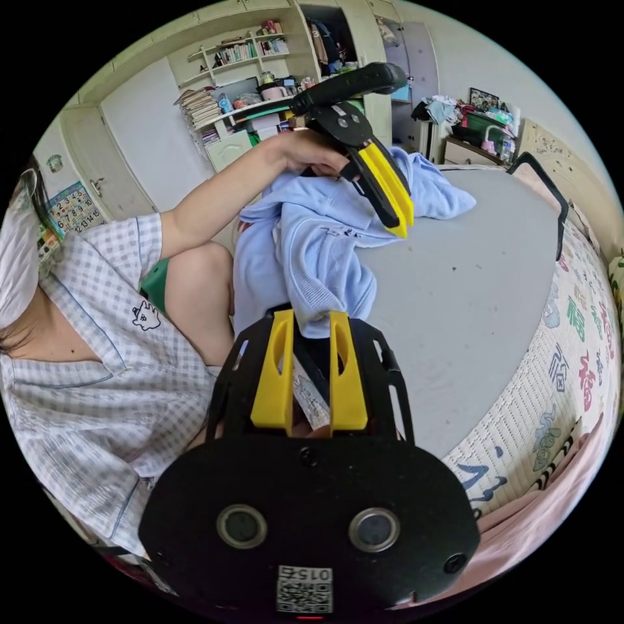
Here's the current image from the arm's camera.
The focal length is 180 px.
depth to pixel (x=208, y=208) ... 258 mm
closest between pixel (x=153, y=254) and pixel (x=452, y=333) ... pixel (x=452, y=333)
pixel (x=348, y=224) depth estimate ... 251 mm
